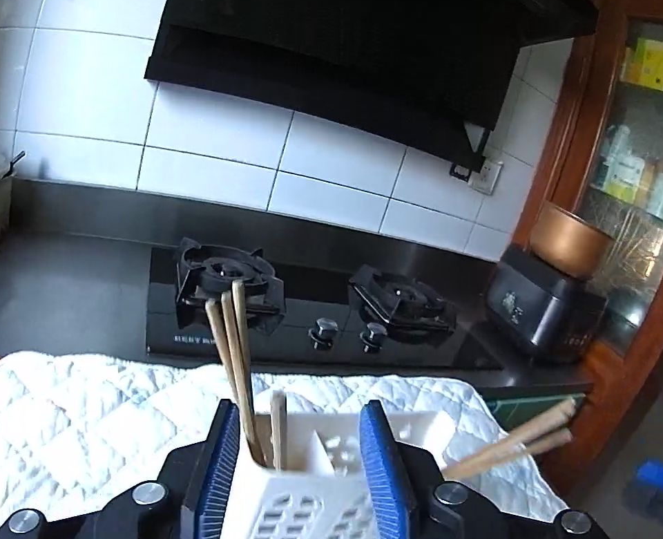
What distance separates the spot at pixel 49,15 from the camera?
A: 26.1 inches B: 56.9 inches
A
What is the distance between the spot at pixel 156,322 and the spot at pixel 262,202, measured point to point?
A: 28.7 inches B: 12.6 inches C: 43.3 inches D: 19.0 inches
D
What distance separates the spot at pixel 151,370 from the camera?
A: 10.5 inches B: 19.6 inches
B
Which is further off, the spot at pixel 156,322 or the spot at pixel 459,440?
A: the spot at pixel 459,440 B: the spot at pixel 156,322
B
Let me check the distance from the spot at pixel 459,440 to the spot at pixel 151,370.
A: 17.1 inches B: 8.8 inches C: 4.6 inches D: 2.4 inches
A
Tell me the distance from the viewpoint to the spot at pixel 40,352.
A: 18.8 inches B: 10.5 inches
A
Please compute the straight-line distance between the spot at pixel 49,15 and the spot at pixel 40,352.
A: 14.7 inches B: 57.9 inches C: 29.2 inches
C
